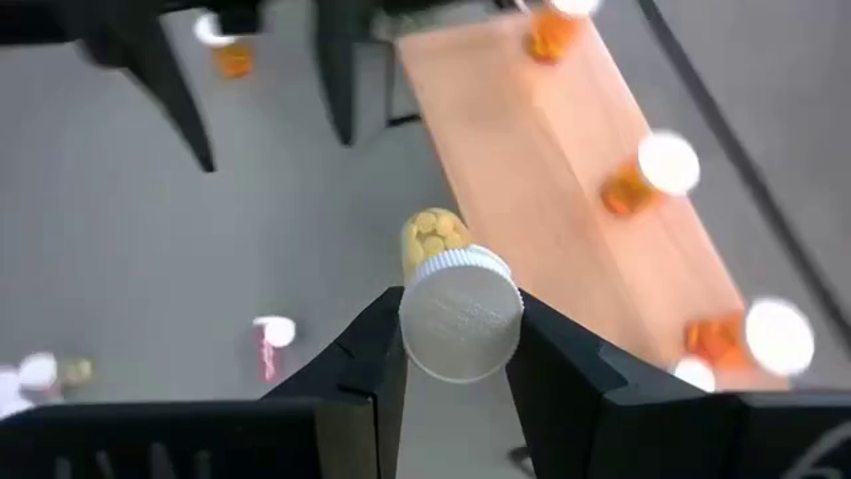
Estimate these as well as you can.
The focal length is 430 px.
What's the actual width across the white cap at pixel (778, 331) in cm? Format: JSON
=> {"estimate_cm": 4.5}
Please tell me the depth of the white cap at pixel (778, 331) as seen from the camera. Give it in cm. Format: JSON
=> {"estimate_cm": 27.4}
